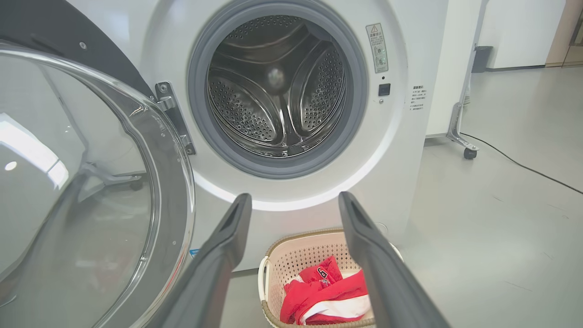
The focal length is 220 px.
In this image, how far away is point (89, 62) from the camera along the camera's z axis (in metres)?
0.224

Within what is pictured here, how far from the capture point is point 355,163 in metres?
0.468

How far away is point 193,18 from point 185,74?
0.084 metres

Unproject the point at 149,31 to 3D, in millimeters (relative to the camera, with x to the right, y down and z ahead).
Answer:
(-203, -186, 308)

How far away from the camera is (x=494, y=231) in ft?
2.087

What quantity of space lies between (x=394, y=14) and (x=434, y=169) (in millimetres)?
800

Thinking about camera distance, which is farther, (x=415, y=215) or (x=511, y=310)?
(x=415, y=215)

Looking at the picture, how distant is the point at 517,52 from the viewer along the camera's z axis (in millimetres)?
2481

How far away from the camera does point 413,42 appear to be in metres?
0.349

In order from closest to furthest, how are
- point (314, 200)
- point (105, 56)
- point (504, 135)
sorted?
point (105, 56), point (314, 200), point (504, 135)

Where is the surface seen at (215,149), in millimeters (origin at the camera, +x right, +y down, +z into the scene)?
(-145, -22, 425)

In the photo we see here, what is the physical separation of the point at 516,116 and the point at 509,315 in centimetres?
148.0

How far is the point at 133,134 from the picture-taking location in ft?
0.862

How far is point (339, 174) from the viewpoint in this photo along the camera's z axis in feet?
1.573

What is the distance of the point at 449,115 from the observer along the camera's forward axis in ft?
3.459

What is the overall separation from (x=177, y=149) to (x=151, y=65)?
17.3cm

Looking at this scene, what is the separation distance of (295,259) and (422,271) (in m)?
0.319

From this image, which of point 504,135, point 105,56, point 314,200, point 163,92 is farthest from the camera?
point 504,135

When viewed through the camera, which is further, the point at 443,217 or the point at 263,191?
the point at 443,217

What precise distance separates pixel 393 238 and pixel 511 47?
3.336 meters

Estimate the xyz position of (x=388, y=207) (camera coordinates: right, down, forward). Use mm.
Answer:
(225, 107, 519)

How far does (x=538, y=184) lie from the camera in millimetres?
793

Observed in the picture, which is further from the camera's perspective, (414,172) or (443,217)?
(443,217)
